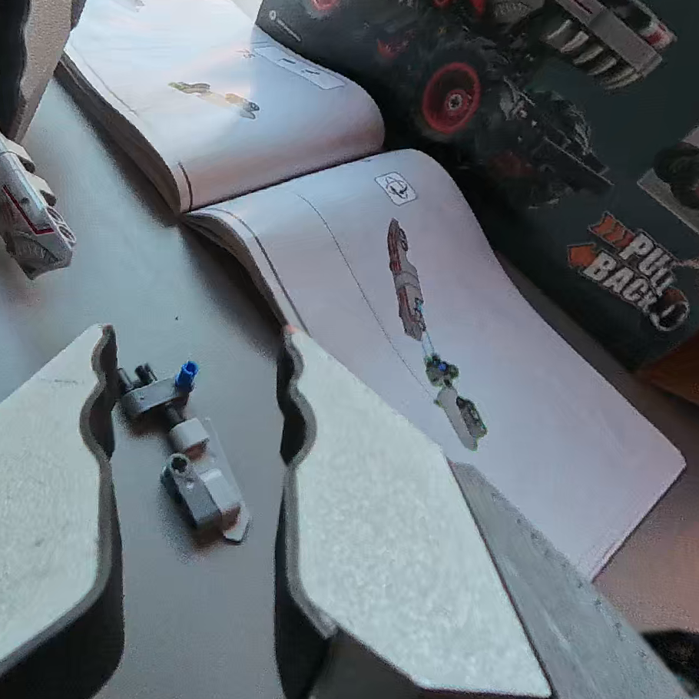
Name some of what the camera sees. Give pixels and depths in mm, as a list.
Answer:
- small grey sub-assembly (184, 440): 178 mm

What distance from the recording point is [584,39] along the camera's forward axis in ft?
0.889

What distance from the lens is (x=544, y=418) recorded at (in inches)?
10.56

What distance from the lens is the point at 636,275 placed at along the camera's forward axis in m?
0.295

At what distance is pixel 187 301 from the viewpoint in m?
0.218

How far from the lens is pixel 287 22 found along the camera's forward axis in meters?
0.336

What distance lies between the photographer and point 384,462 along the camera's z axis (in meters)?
0.097

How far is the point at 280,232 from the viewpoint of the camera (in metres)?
0.233

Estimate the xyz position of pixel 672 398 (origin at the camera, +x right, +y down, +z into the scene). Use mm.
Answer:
(134, 23, 317)

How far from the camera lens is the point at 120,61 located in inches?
10.53
